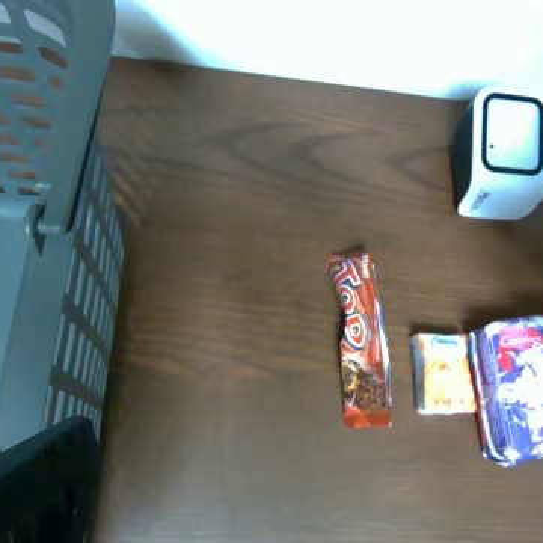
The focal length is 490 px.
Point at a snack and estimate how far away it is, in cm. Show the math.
Pixel: (365, 376)
Edge pixels: (351, 254), (370, 425)
Size in the image = √((370 - 351)² + (425 - 254)²) = 172 px
Physical size ≈ 16.3 cm
Depth = focal length × physical size / size in the image = 490 × 16.3 / 172 = 46.4 cm
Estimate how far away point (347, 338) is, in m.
0.46
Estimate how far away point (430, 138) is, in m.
0.59
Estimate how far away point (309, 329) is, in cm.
48.5
